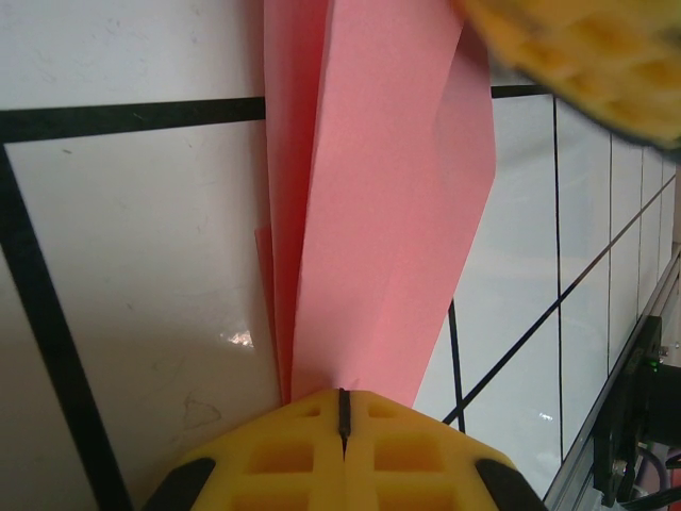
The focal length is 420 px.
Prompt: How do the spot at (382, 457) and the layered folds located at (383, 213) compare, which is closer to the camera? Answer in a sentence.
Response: Between the layered folds located at (383, 213) and the spot at (382, 457), the nearer to the camera turns out to be the spot at (382, 457).

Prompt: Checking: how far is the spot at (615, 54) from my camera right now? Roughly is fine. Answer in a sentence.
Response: The spot at (615, 54) appears at a camera distance of 7 centimetres.

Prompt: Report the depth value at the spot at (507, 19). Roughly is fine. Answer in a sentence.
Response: In camera coordinates, the spot at (507, 19) has a depth of 8 centimetres.

